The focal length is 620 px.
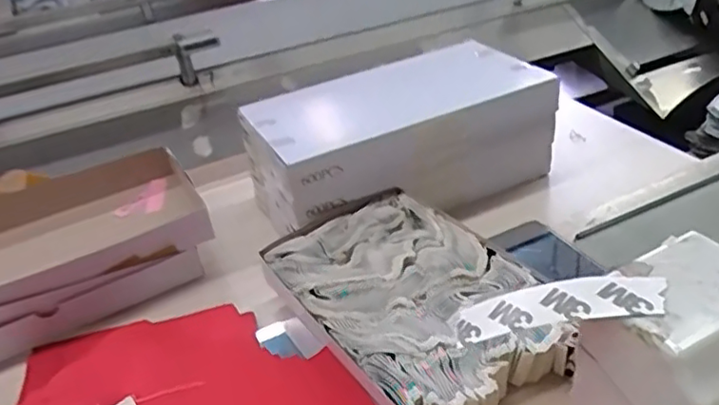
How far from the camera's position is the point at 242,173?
2.587ft

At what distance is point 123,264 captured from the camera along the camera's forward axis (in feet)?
1.859

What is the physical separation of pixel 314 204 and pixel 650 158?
0.458 meters

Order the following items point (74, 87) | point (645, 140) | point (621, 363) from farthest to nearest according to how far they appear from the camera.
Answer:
1. point (74, 87)
2. point (645, 140)
3. point (621, 363)

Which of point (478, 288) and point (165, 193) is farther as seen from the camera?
point (165, 193)

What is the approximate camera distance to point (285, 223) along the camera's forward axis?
2.113ft

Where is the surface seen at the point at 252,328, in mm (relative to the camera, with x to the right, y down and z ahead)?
(-95, 112, 553)

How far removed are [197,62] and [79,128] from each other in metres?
0.254

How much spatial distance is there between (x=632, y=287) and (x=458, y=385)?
0.868 feet

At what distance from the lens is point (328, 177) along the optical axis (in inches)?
23.21

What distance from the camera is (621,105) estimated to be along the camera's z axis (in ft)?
6.167

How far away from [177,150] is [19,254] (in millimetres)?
469

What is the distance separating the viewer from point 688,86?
1.321 m

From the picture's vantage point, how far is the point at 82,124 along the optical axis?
106.5cm

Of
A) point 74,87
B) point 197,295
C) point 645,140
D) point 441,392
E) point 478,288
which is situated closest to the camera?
point 441,392

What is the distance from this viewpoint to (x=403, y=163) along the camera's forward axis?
2.064ft

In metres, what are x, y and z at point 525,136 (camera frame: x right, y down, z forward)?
(0.182, -0.072, 0.683)

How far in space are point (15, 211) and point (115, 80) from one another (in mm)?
496

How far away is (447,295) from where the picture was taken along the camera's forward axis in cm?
49.1

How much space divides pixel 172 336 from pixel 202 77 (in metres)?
0.822

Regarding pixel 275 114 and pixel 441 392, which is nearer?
pixel 441 392

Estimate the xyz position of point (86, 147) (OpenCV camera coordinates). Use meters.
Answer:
(-0.468, -0.094, 1.065)

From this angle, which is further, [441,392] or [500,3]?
[500,3]
